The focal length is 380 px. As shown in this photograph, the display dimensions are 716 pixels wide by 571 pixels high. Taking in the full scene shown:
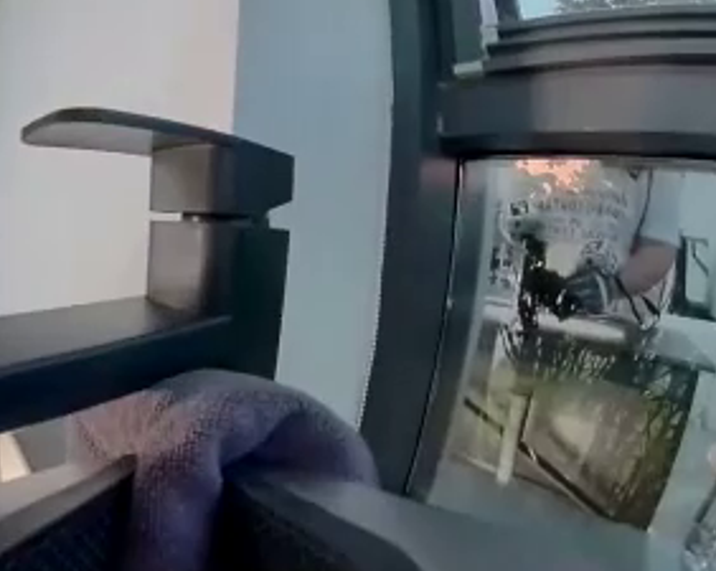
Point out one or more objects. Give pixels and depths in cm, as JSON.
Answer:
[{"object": "faucet", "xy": [16, 364], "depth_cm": 5.2}]

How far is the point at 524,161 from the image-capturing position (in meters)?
0.507

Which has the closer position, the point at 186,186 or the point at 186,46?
the point at 186,186

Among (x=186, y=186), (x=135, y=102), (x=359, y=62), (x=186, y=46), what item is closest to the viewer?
(x=186, y=186)

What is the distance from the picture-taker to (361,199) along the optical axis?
1.285ft

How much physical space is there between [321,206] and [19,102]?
1.023 meters

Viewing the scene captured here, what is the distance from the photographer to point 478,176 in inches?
21.48

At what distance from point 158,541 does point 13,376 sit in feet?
0.187

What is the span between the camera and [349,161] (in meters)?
0.365

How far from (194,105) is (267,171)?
0.617 feet

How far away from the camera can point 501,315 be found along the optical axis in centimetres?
59.4

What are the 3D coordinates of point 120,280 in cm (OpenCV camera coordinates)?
(-23.6, -0.4, 33.9)

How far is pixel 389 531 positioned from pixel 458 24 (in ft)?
1.683

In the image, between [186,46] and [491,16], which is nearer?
[186,46]

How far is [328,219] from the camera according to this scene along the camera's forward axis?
34.9 centimetres

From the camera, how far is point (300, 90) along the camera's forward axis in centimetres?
29.5

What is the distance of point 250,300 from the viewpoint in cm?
12.7

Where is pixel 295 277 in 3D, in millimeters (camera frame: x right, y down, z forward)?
(-50, -6, 321)
